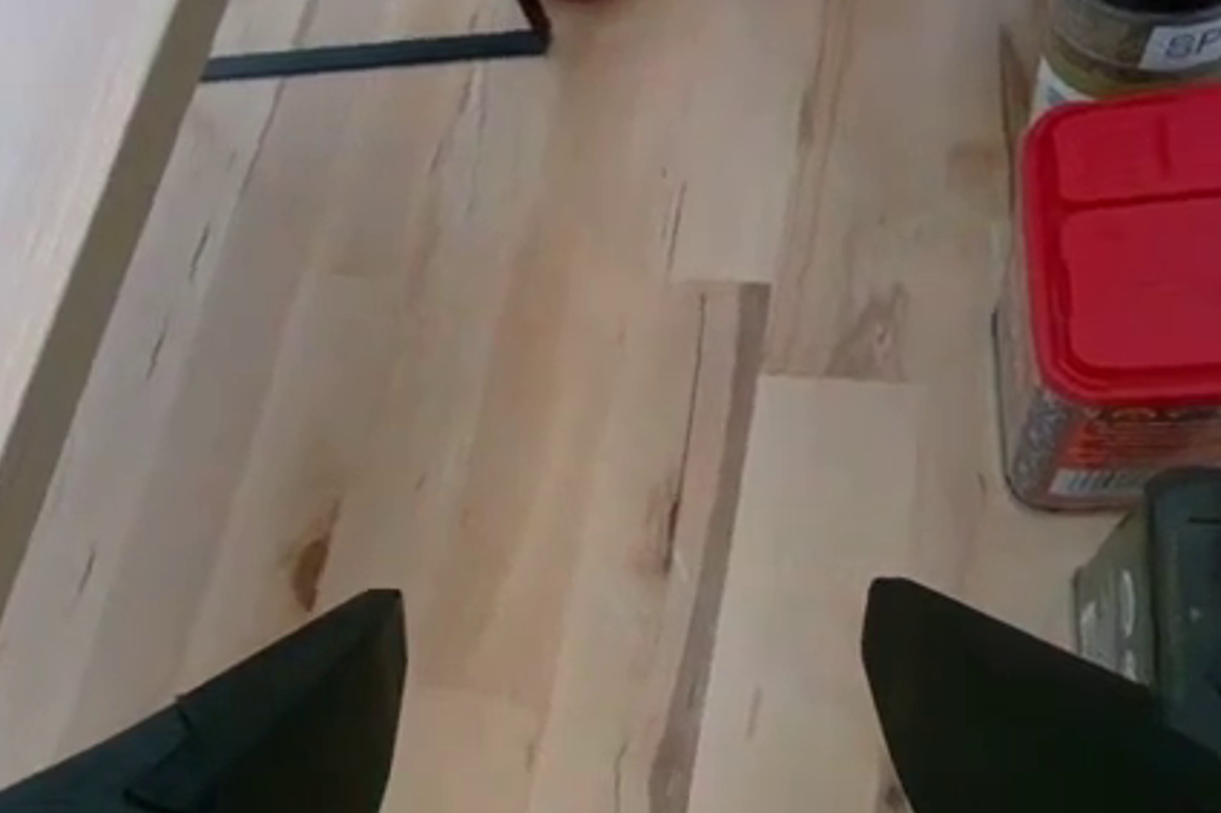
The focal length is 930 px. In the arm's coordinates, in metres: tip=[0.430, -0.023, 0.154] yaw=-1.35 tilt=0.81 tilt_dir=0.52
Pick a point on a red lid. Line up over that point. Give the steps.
Red lid: at (1173, 216)
Going straight down, the gripper lands at: (774, 766)
Offset right in the picture ≈ 0.091 m
Offset up in the picture ≈ 0.086 m
Picture right, in the arm's axes = (cos(yaw), sin(yaw)) = (cos(-1.35), sin(-1.35)) = (0.219, -0.976)
Picture up, in the arm's axes = (-sin(yaw), cos(yaw)) = (0.976, 0.219)
Move = offset right · picture right + offset up · picture up = 0.091 · (0.219, -0.976) + 0.086 · (0.976, 0.219) = (0.104, -0.070) m
Goal = tip + move = (0.430, -0.023) + (0.104, -0.070) = (0.534, -0.093) m
Length of the move = √(0.104² + (-0.070)²) = 0.125 m
Already lined up (within 0.02 m)? 0.125 ≥ 0.02, so no
